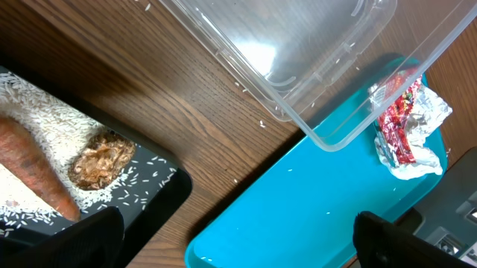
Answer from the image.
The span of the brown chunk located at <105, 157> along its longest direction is 6.4 cm.
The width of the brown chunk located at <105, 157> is 3.6 cm.
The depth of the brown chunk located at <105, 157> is 21.8 cm.
